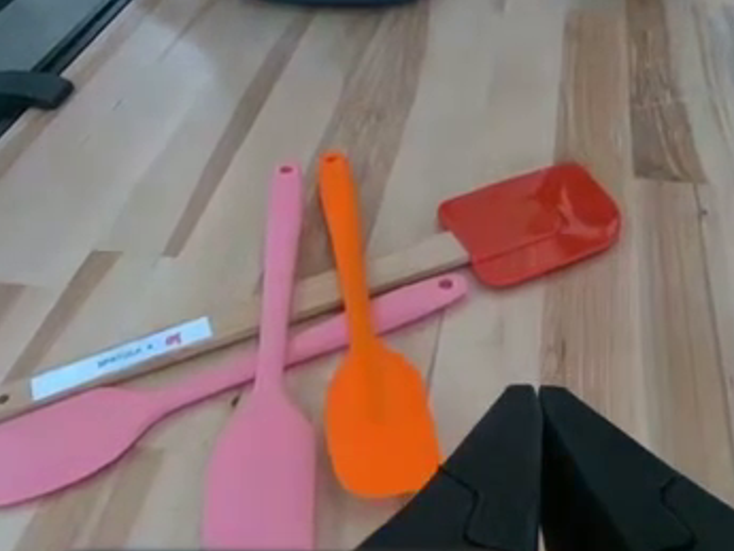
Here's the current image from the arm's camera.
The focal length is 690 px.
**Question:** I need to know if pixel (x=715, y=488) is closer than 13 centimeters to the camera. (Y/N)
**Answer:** N

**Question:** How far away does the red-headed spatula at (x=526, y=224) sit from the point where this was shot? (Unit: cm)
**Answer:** 33.3

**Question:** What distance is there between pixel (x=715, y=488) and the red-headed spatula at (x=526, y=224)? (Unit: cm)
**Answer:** 15.0

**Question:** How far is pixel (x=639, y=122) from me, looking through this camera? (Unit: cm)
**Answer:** 39.2

